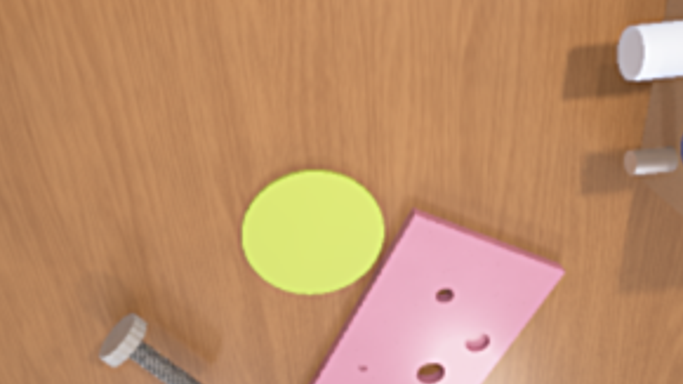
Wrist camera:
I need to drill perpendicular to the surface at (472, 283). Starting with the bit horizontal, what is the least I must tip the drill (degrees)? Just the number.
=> 90
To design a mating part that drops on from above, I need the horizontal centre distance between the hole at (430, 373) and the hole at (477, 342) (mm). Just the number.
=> 44
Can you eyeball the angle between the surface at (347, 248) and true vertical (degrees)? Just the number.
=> 90
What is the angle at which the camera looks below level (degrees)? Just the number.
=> 62
